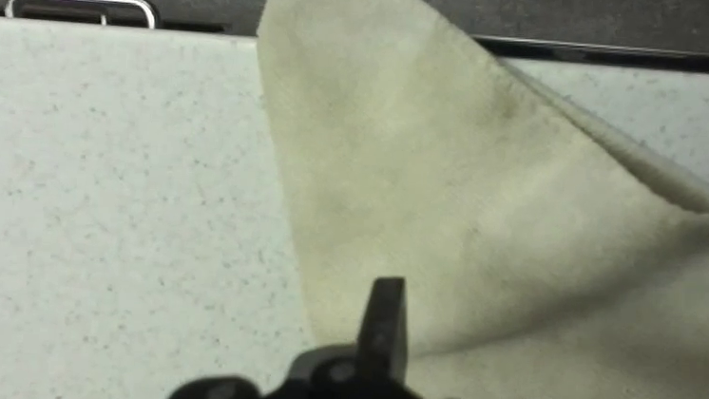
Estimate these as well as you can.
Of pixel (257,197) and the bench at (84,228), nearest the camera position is pixel (257,197).
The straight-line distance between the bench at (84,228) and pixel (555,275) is twenty centimetres.
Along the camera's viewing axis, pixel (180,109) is twenty-eight centimetres out.
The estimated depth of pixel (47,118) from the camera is thirty-one centimetres.
